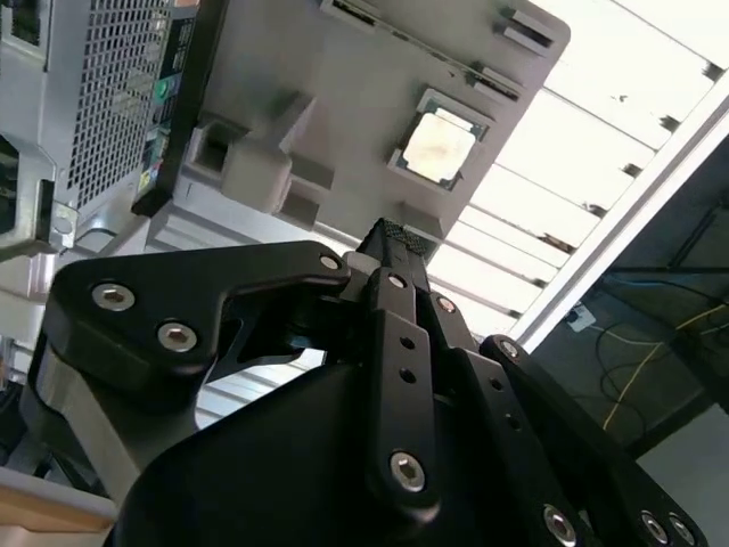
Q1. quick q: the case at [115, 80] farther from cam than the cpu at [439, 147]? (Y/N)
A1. N

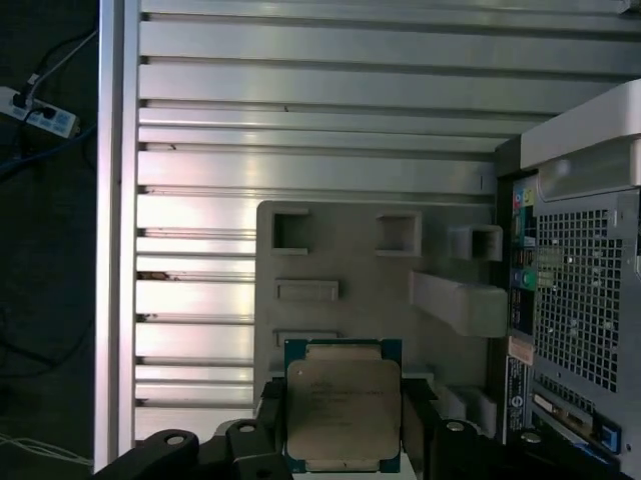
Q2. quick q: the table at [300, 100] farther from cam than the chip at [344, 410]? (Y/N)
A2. Y

